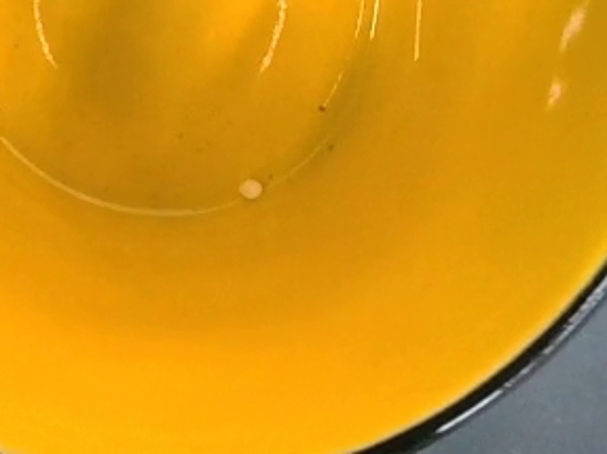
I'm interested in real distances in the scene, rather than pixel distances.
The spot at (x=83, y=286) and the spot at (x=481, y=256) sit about five centimetres from each other.
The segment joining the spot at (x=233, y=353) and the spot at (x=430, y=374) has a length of two centimetres.
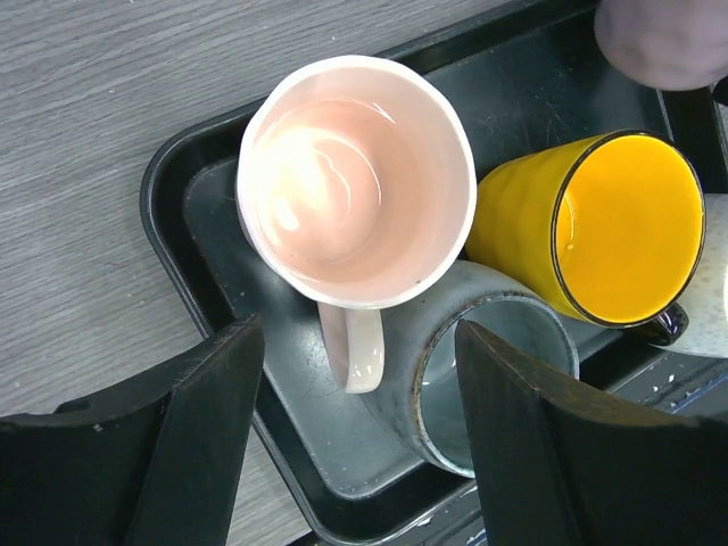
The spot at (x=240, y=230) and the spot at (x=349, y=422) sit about thirteen centimetres from each other.
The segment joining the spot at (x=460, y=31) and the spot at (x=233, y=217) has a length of fifteen centimetres.
